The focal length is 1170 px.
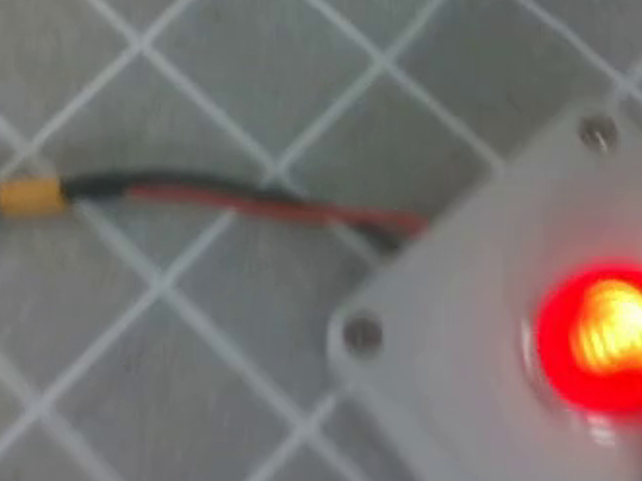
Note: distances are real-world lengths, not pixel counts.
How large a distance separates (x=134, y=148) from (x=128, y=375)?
0.059 meters

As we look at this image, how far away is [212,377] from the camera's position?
288mm

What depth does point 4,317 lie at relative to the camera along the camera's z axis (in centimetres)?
29.3

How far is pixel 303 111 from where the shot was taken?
0.305 meters

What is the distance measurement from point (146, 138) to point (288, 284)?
0.178 feet

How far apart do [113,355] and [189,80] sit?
75 mm

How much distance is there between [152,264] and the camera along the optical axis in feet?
0.969

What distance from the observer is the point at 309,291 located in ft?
0.955

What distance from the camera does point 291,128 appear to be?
0.304 m

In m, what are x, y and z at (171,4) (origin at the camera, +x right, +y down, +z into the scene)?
(-0.040, -0.064, 0.314)

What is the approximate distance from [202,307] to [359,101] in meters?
0.068

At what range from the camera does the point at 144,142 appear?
30.4 cm

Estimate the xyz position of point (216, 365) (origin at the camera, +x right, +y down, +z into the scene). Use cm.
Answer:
(-2.6, 3.1, 28.8)

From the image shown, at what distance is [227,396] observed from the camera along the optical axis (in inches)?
11.27

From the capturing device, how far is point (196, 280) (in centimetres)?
29.4

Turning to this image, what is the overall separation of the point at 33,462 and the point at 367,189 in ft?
0.345

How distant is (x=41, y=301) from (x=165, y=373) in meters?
0.037

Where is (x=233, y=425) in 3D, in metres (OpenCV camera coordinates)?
(-0.021, 0.045, 0.284)
